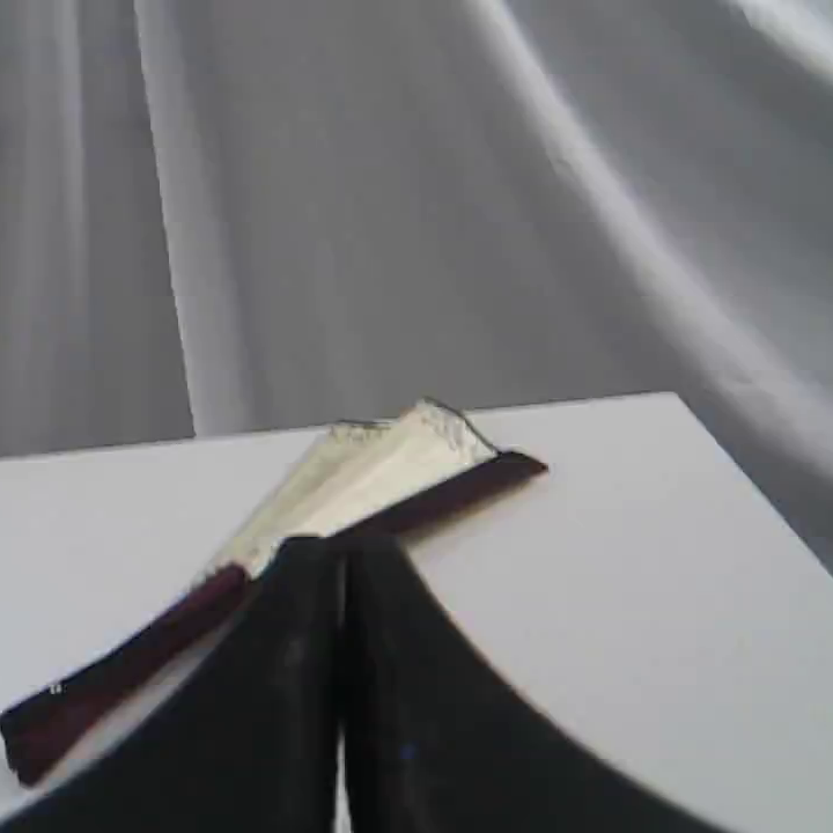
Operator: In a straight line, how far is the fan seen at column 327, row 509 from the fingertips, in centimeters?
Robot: approximately 44.7 centimeters
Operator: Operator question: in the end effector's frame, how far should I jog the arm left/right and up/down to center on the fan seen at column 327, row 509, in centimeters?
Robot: left: 0.1 centimeters, down: 19.8 centimeters
